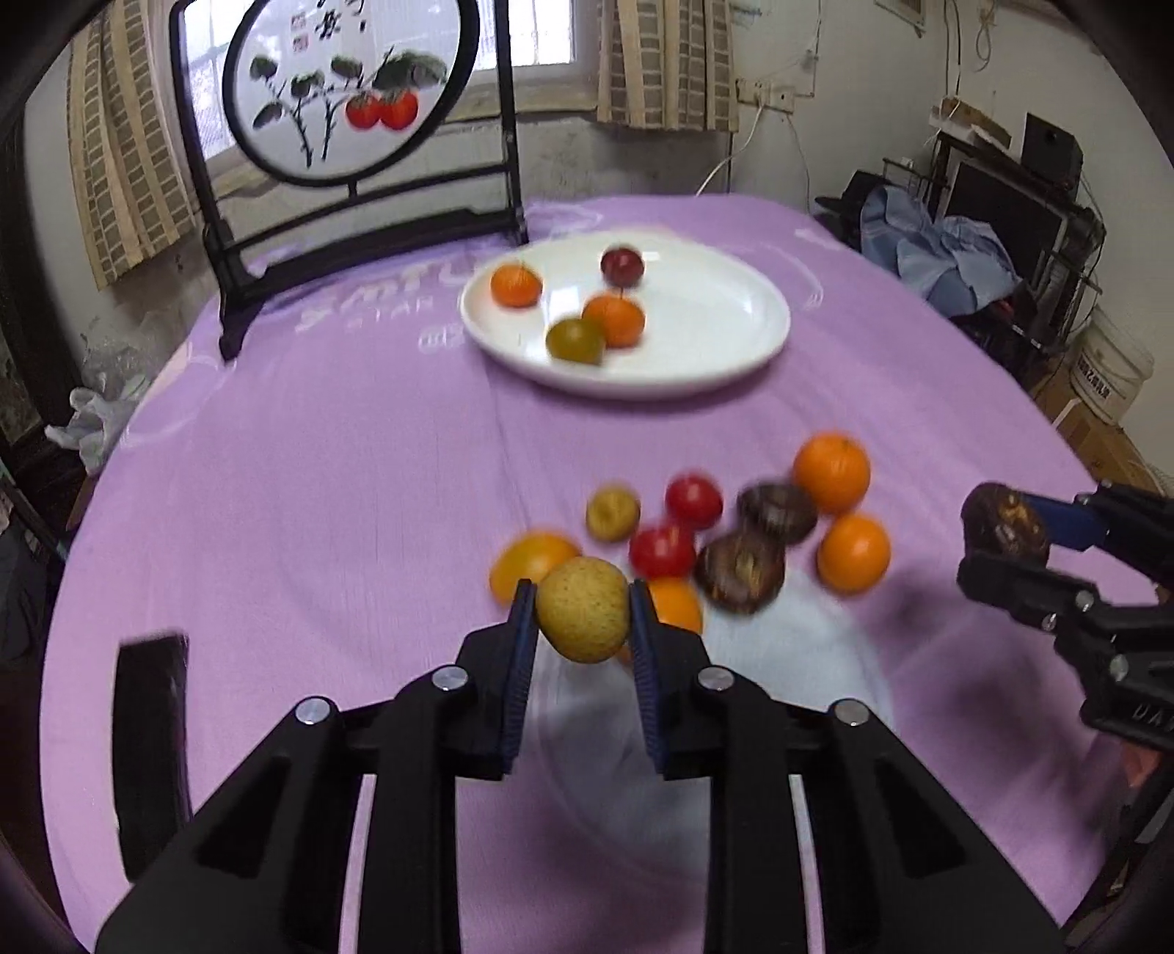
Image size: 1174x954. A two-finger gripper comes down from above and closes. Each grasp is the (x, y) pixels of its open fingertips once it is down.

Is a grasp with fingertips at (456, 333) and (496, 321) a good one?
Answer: Yes

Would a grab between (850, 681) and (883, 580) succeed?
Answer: No

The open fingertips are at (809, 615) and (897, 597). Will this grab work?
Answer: No

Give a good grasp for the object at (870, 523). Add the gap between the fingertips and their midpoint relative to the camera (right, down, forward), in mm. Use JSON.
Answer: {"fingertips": [[787, 591], [894, 548]], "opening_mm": 75, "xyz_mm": [131, 42, 193]}

